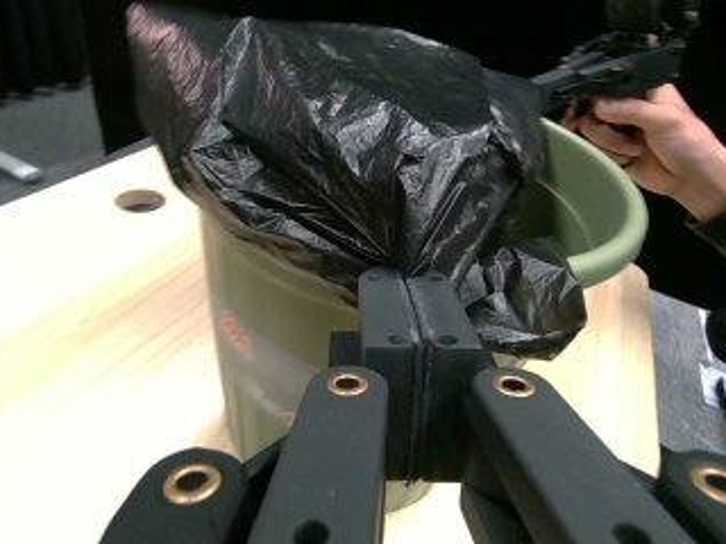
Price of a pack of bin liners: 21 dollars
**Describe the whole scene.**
A green bin stands on a light wooden table with a black plastic bag partly draped over its rim. A dark gripper in the foreground is pinching the bag, and on the right a person's hand holds another dark device near the bin. The background is mostly dark, with some grey floor visible.

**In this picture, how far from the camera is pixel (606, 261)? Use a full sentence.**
Pixel (606, 261) has a depth from the camera of 18.9 cm.

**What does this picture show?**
A black gripper holds part of a black plastic bag at the edge of a green bin on a wooden table.

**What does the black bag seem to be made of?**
Thin, shiny plastic

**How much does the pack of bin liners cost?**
The pack of bin liners costs 21 dollars.

